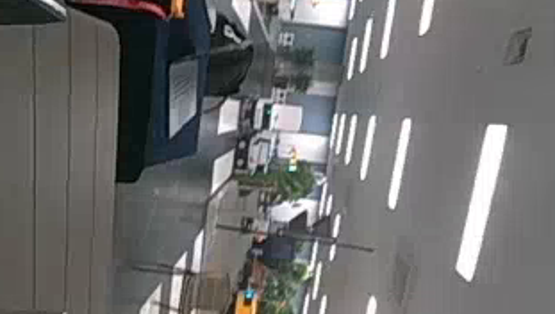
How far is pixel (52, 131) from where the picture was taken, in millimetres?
572 mm.
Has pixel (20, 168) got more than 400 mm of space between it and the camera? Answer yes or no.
Yes.
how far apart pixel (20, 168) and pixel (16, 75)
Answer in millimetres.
125 mm.
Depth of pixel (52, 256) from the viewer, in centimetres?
60.9 cm.
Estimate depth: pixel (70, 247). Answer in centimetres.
65.5 cm.
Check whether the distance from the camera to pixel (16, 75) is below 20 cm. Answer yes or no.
No.
